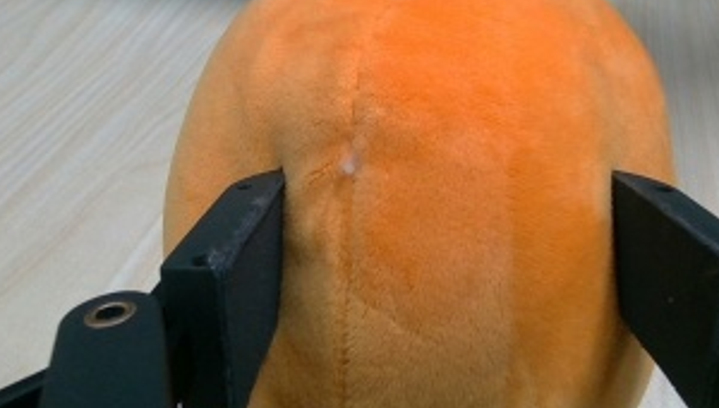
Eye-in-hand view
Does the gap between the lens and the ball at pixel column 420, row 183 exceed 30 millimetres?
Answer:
yes
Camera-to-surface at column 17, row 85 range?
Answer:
roughly 254 millimetres
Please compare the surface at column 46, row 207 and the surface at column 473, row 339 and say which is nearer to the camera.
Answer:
the surface at column 473, row 339
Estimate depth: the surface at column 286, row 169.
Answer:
roughly 86 millimetres
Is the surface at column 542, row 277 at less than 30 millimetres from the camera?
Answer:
no
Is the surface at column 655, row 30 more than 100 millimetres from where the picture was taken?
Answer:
yes
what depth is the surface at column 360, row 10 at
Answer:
roughly 87 millimetres
